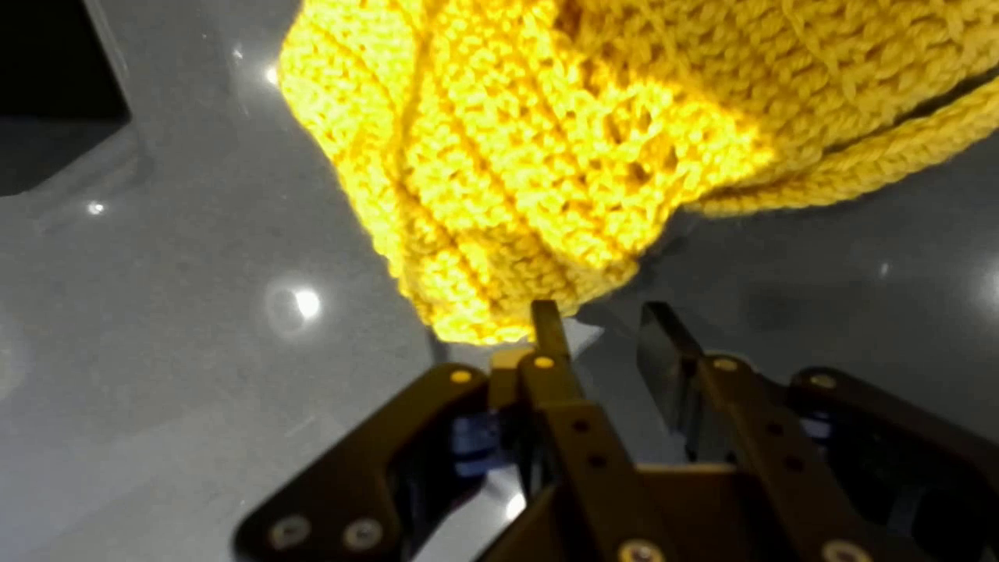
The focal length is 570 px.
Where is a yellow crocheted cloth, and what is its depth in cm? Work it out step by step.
Location: (521, 122)
Edge pixels: (338, 171), (913, 171)
Apparent span = 913 - 338 = 575 px
True span ≈ 16.9 cm
Depth = focal length · true span / apparent span = 570 · 16.9 / 575 = 16.8 cm
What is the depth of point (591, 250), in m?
0.166
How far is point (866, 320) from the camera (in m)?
0.175
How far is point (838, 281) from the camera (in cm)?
17.5
